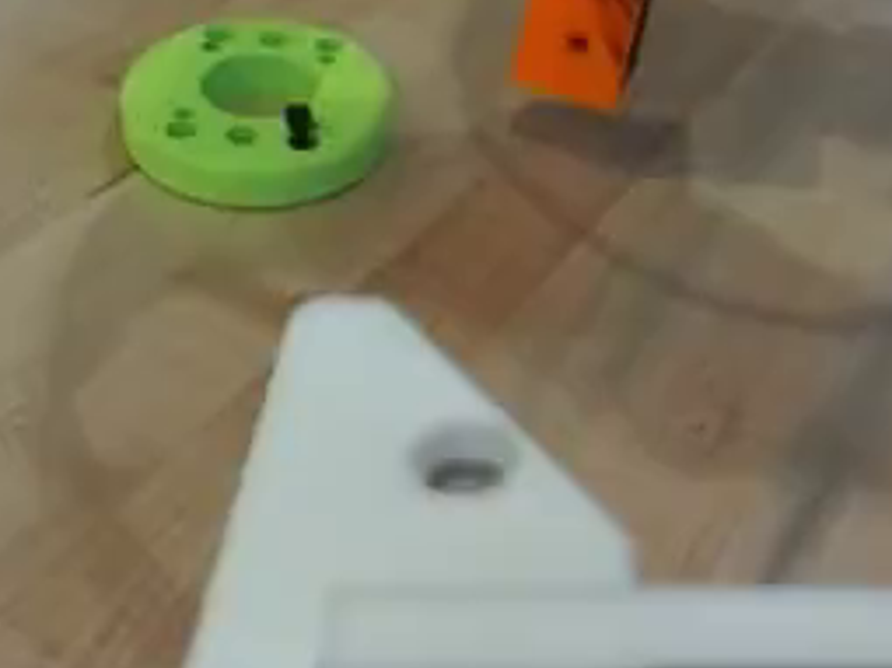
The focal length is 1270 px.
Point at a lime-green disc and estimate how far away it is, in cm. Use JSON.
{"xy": [260, 96], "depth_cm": 45.3}
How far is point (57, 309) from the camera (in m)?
0.366
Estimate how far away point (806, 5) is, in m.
0.577
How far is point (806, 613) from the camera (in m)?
0.109
